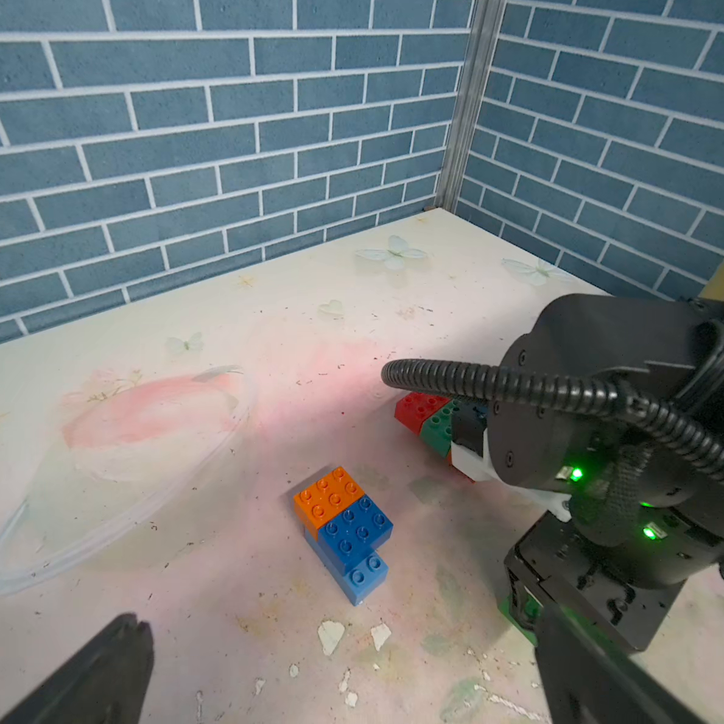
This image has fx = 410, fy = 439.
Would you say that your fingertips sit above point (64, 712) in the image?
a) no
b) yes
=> b
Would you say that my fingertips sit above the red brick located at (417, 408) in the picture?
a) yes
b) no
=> b
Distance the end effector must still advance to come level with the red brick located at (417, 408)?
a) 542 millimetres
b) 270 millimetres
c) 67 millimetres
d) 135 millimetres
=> b
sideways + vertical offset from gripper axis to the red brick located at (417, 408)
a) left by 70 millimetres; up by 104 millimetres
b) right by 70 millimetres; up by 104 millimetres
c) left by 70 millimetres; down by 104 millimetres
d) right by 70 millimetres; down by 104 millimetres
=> d
